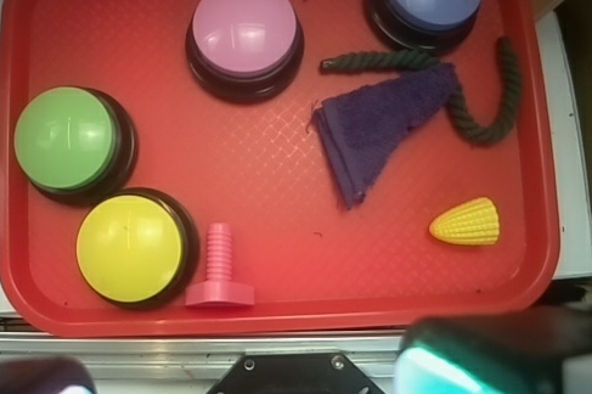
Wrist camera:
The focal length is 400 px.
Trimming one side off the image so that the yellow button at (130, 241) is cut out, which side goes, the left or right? left
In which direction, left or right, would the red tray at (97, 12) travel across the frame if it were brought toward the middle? right
